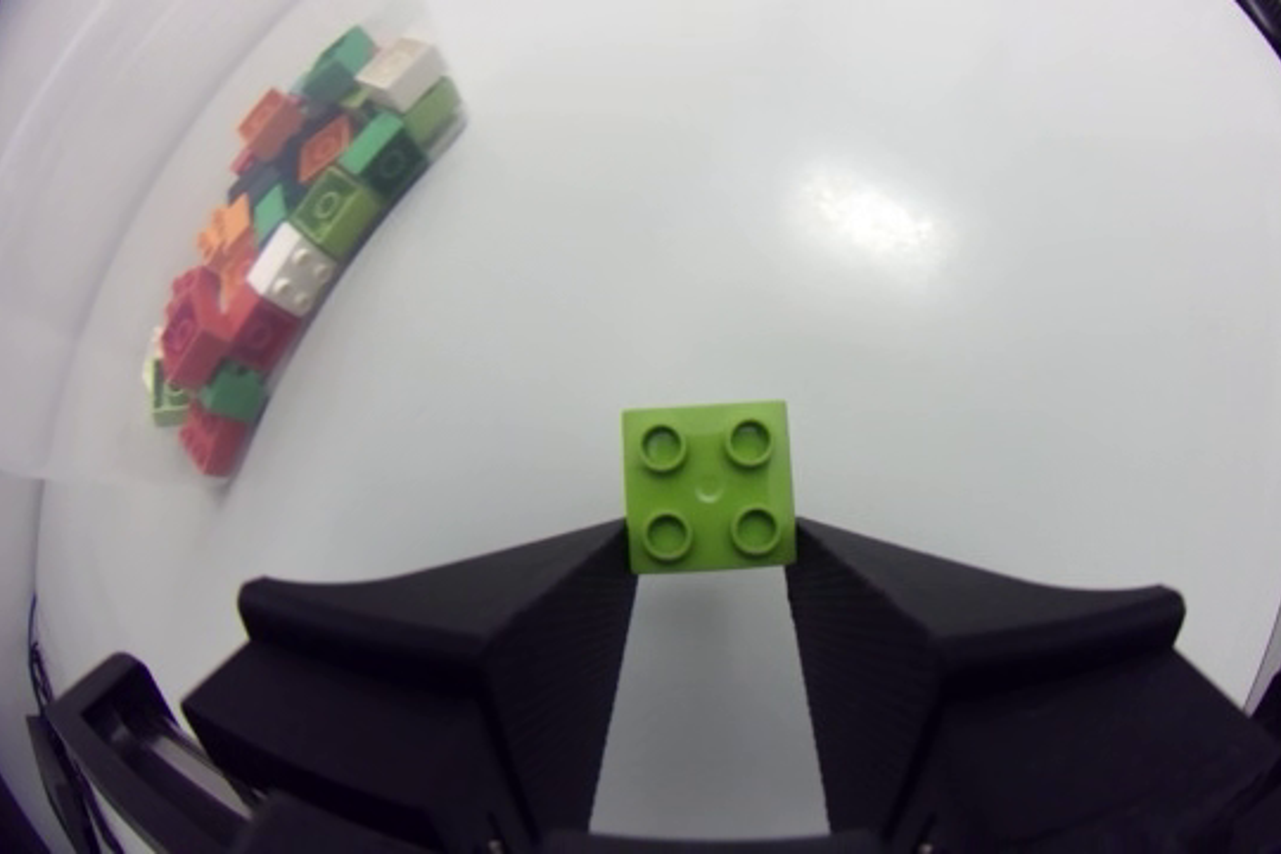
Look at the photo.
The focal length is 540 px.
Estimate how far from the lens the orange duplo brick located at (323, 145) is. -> approximately 15.5 centimeters
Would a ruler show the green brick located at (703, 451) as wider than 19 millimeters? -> yes
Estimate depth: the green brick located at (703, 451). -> approximately 9.7 centimeters
